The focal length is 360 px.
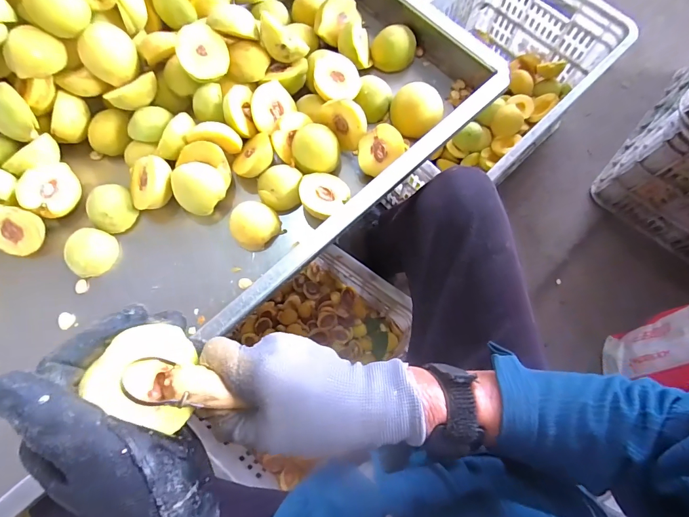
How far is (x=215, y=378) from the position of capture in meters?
0.226

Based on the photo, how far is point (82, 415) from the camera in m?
0.181

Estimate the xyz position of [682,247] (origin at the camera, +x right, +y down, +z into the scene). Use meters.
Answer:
(0.775, -0.025, 0.836)

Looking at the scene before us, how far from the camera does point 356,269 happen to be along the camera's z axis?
576 mm

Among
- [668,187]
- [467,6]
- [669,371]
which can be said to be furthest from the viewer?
[467,6]

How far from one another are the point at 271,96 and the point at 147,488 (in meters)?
0.430

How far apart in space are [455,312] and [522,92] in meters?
0.707

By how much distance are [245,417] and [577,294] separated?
0.838 m

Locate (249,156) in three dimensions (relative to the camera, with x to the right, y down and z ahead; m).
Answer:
(-0.120, -0.128, 0.459)

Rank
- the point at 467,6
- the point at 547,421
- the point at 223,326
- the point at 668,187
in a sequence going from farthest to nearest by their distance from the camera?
the point at 467,6, the point at 668,187, the point at 223,326, the point at 547,421

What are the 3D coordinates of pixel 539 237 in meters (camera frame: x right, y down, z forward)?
(0.470, -0.050, 0.880)

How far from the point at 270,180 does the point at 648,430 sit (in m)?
0.408

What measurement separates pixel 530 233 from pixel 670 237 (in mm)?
306

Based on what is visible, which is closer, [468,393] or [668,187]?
[468,393]

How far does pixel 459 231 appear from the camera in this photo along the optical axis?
14.96 inches

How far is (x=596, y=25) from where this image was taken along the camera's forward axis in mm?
755

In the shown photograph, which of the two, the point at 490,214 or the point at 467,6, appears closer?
the point at 490,214

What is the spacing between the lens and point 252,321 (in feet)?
2.143

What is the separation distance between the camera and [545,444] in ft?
0.757

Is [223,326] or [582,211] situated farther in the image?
[582,211]

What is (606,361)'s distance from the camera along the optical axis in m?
0.776

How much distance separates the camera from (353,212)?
419mm

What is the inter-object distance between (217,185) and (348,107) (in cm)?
18.4
